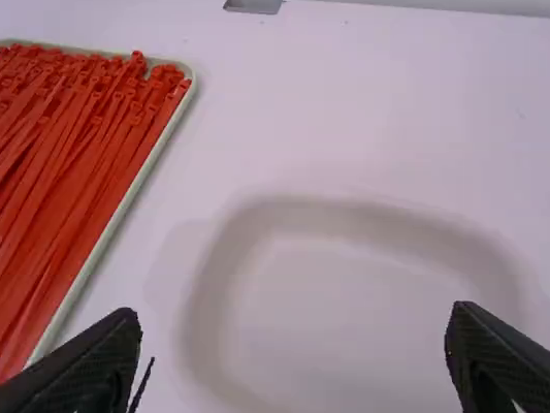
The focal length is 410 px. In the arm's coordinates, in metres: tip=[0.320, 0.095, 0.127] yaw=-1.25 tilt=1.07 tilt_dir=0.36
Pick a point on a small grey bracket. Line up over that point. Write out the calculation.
Small grey bracket: at (255, 3)
Where the gripper would land: (322, 406)
Error right in the image ≈ -0.057 m
Error up in the image ≈ 0.407 m
Image right, in the arm's axes = (cos(yaw), sin(yaw)) = (cos(-1.25), sin(-1.25)) = (0.315, -0.949)
Image up, in the arm's axes = (-sin(yaw), cos(yaw)) = (0.949, 0.315)
Move = error right × image right + error up × image up = -0.057 × (0.315, -0.949) + 0.407 × (0.949, 0.315) = (0.368, 0.182) m
Goal = tip + move = (0.320, 0.095) + (0.368, 0.182) = (0.688, 0.277) m
Distance to move = √(0.368² + 0.182²) = 0.411 m
Lined up already (within 0.02 m)? 0.411 ≥ 0.02, so no
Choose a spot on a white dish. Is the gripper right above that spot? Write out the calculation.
White dish: at (363, 289)
Where the gripper would land: (322, 406)
Error right in the image ≈ 0.030 m
Error up in the image ≈ 0.066 m
Image right, in the arm's axes = (cos(yaw), sin(yaw)) = (cos(-1.25), sin(-1.25)) = (0.315, -0.949)
Image up, in the arm's axes = (-sin(yaw), cos(yaw)) = (0.949, 0.315)
Move = error right × image right + error up × image up = 0.030 × (0.315, -0.949) + 0.066 × (0.949, 0.315) = (0.072, -0.008) m
Goal = tip + move = (0.320, 0.095) + (0.072, -0.008) = (0.392, 0.087) m
Distance to move = √(0.072² + (-0.008)²) = 0.072 m
Lined up (within 0.02 m)? 0.072 ≥ 0.02, so no
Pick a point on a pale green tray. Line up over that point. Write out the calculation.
Pale green tray: at (127, 200)
Where the gripper would land: (322, 406)
Error right in the image ≈ -0.140 m
Error up in the image ≈ 0.138 m
Image right, in the arm's axes = (cos(yaw), sin(yaw)) = (cos(-1.25), sin(-1.25)) = (0.315, -0.949)
Image up, in the arm's axes = (-sin(yaw), cos(yaw)) = (0.949, 0.315)
Move = error right × image right + error up × image up = -0.140 × (0.315, -0.949) + 0.138 × (0.949, 0.315) = (0.087, 0.176) m
Goal = tip + move = (0.320, 0.095) + (0.087, 0.176) = (0.407, 0.271) m
Distance to move = √(0.087² + 0.176²) = 0.196 m
Lined up already (within 0.02 m)? 0.196 ≥ 0.02, so no
